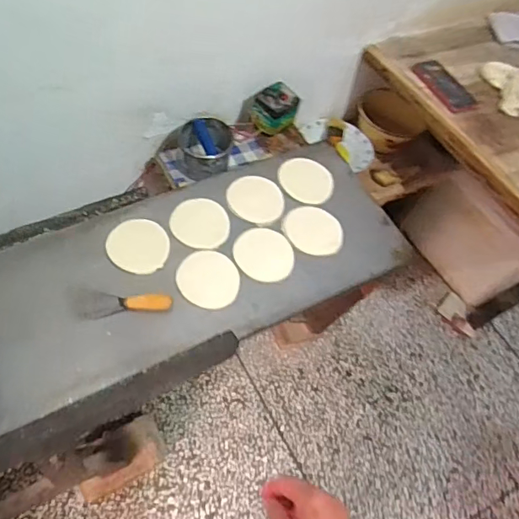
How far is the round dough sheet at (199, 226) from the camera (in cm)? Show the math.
Edges: (168, 223), (230, 223)
Actual span ≈ 12.3 cm
Apparent span = 230 - 168 = 62 px
Focal length ≈ 480 px
Distance from the camera = focal length × actual span / apparent span = 480 × 12.3 / 62 = 95.2 cm
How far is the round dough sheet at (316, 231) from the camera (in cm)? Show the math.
Edges: (282, 230), (343, 230)
Actual span ≈ 12.5 cm
Apparent span = 343 - 282 = 61 px
Distance from the camera = focal length × actual span / apparent span = 480 × 12.5 / 61 = 98.4 cm
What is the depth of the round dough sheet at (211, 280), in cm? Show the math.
Edges: (175, 279), (240, 279)
Actual span ≈ 12.5 cm
Apparent span = 240 - 175 = 65 px
Distance from the camera = focal length × actual span / apparent span = 480 × 12.5 / 65 = 92.3 cm
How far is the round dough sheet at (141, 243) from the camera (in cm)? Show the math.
Edges: (104, 246), (170, 246)
Actual span ≈ 12.7 cm
Apparent span = 170 - 104 = 66 px
Distance from the camera = focal length × actual span / apparent span = 480 × 12.7 / 66 = 92.4 cm
